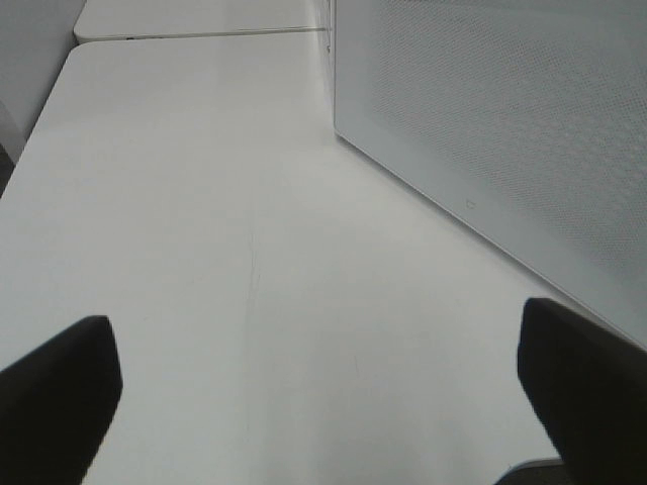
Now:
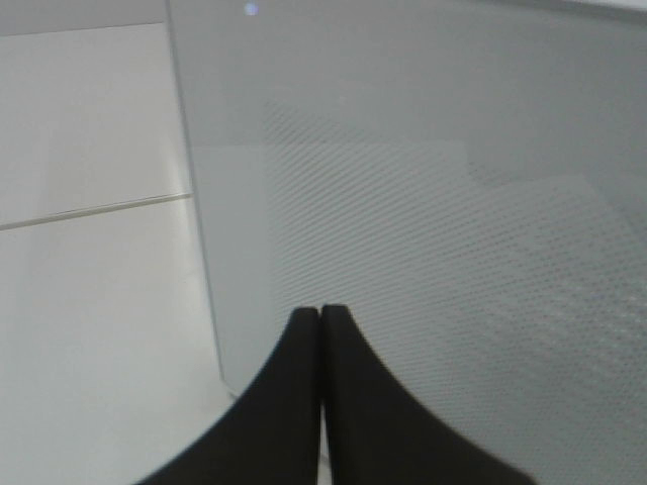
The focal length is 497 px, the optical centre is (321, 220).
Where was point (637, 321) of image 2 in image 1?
[514, 58]
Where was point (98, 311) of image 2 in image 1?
[261, 91]
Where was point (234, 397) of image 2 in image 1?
[337, 144]
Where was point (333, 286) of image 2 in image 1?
[398, 55]
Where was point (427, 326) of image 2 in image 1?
[438, 74]
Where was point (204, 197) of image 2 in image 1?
[340, 5]
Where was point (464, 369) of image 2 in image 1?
[452, 96]
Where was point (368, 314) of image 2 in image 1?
[413, 70]
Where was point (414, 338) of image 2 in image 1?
[432, 82]
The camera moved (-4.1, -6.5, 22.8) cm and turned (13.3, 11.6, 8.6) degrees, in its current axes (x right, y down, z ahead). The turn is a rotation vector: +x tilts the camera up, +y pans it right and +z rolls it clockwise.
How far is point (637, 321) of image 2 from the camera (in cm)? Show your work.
Match in image 1: (514, 58)
Lens distortion: small
Corrected for the turn = (514, 58) rotated by (-13.3, -11.6, -8.6) degrees = (384, 166)
Shift in x = 384 - 637 = -253 px
Pixels from centre = 384 - 321 = 63 px
Depth = (focal length × move right - pixels from centre × move ahead) / shift = (497 × (-4.1) - 63 × 22.8) / (-253) = (-2037.7 - 1436.4) / (-253) = -3474.1 / (-253) = 13.7 cm
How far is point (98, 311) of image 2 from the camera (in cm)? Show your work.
Match in image 1: (261, 91)
Lens distortion: small
Corrected for the turn = (261, 91) rotated by (-13.3, -11.6, -8.6) degrees = (148, 224)
Shift in y = 224 - 311 = -87 px
Pixels from centre = 224 - 220 = 4 px
Depth = (focal length × move down - pixels from centre × move ahead) / shift = (497 × (-6.5) - 4 × 22.8) / (-87) = (-3230.5 - 91.2) / (-87) = -3321.7 / (-87) = 38.2 cm
